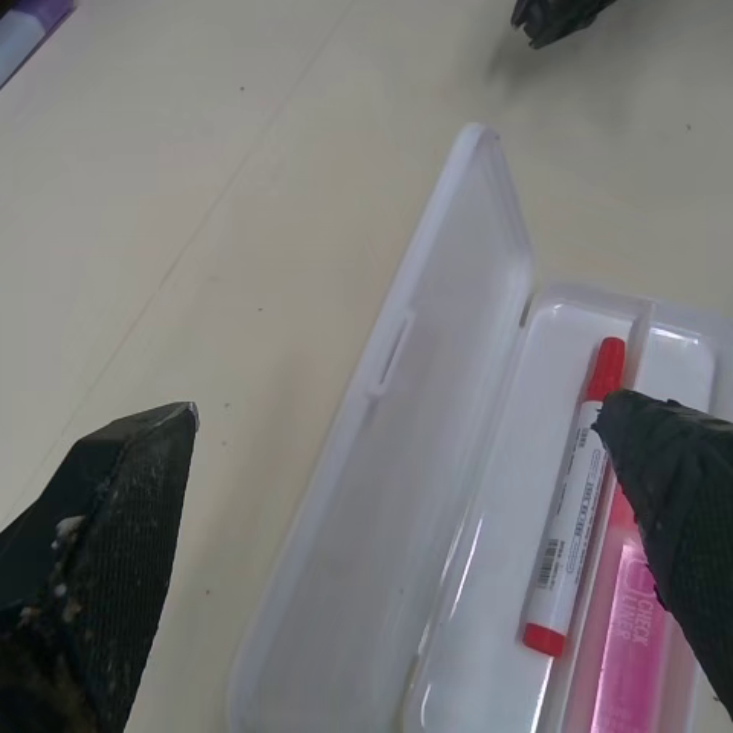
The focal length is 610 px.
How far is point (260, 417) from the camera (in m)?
0.269
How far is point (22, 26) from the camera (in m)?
0.396
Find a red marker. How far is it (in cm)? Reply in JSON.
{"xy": [556, 581], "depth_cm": 20.9}
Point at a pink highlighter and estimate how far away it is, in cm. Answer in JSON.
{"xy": [631, 678], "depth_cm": 19.4}
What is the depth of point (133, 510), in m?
0.074
